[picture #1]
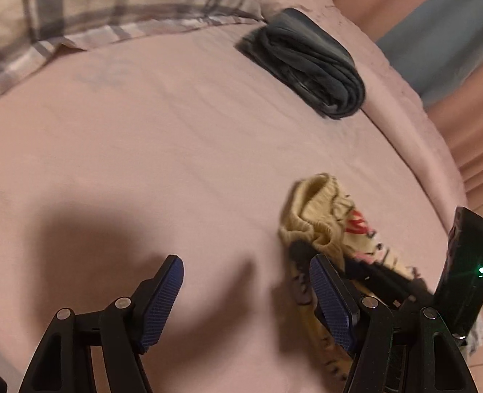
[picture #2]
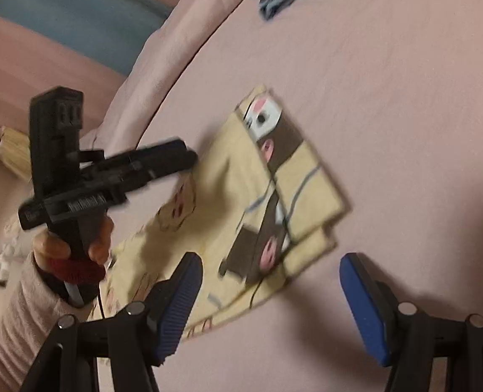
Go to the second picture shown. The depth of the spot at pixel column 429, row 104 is 0.124 metres.
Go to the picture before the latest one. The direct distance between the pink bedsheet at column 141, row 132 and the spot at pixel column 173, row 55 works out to 0.129 metres.
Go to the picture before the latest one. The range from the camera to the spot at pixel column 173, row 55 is 0.218 metres.
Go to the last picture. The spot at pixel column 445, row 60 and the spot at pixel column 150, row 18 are 1.400 metres apart.
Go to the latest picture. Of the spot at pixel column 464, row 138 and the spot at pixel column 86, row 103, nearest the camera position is the spot at pixel column 464, row 138.
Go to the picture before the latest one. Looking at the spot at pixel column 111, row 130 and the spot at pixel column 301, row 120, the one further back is the spot at pixel column 301, row 120.
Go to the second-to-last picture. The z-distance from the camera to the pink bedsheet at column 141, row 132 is 0.159 metres.
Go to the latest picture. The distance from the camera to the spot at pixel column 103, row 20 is 1.016 metres.
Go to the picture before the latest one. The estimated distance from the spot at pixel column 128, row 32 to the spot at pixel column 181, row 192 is 0.214 metres.
